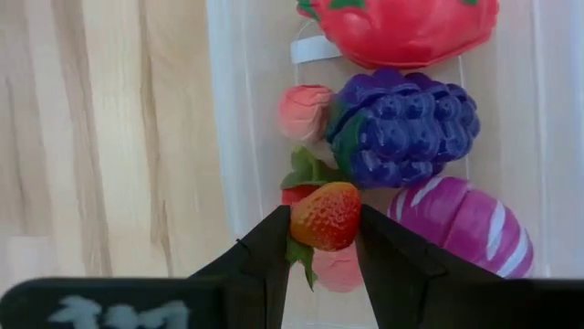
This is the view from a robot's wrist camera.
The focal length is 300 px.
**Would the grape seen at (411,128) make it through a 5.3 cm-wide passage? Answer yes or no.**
Yes.

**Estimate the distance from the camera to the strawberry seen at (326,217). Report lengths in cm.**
Roughly 8.9 cm.

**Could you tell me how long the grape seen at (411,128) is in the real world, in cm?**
Roughly 6.3 cm.

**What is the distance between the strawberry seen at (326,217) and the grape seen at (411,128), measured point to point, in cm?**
Roughly 4.6 cm.

